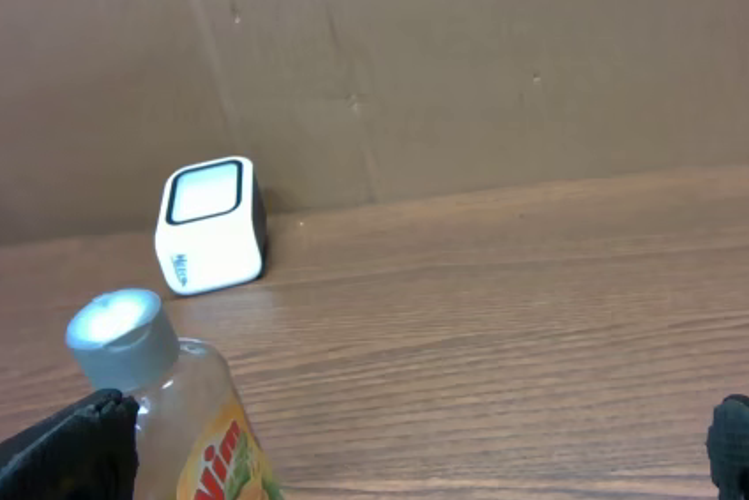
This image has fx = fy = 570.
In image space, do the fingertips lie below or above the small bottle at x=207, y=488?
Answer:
Above.
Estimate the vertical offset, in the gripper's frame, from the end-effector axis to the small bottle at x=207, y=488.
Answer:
0.110 m down.
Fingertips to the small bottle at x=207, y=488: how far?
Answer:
About 0.159 m.
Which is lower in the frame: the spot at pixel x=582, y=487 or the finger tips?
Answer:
The spot at pixel x=582, y=487.
